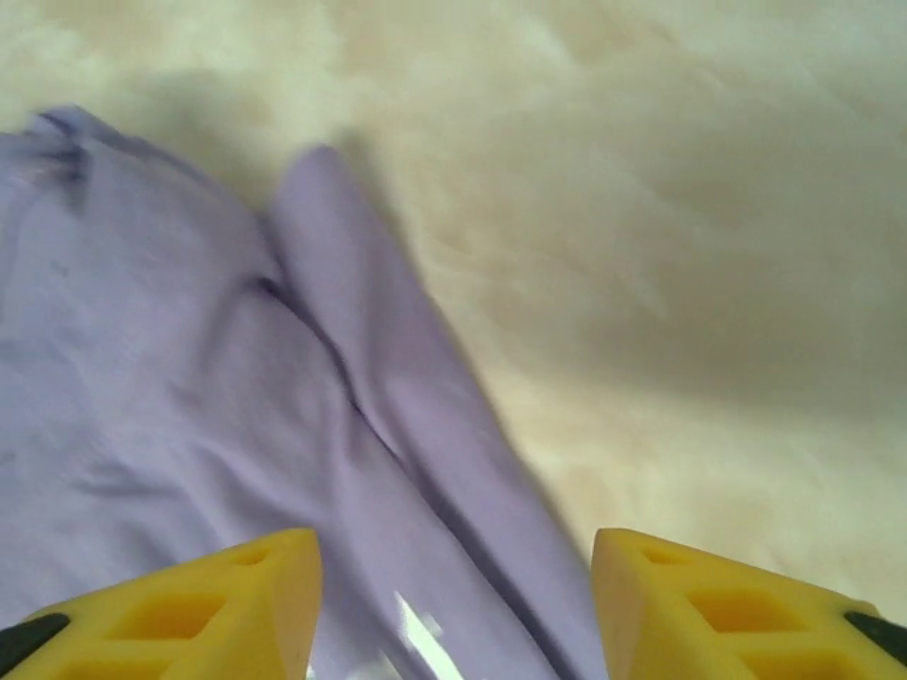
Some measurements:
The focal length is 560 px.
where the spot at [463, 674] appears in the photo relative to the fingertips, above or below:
below
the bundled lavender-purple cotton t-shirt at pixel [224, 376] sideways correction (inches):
left 2.9
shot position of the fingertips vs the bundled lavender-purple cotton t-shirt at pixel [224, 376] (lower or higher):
lower
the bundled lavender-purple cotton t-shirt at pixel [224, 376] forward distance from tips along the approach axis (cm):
8.7
